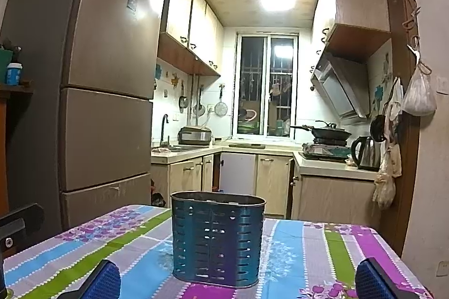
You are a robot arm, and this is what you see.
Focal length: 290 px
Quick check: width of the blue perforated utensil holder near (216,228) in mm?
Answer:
Around 141 mm.
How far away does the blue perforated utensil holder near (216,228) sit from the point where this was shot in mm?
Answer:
Around 437 mm.
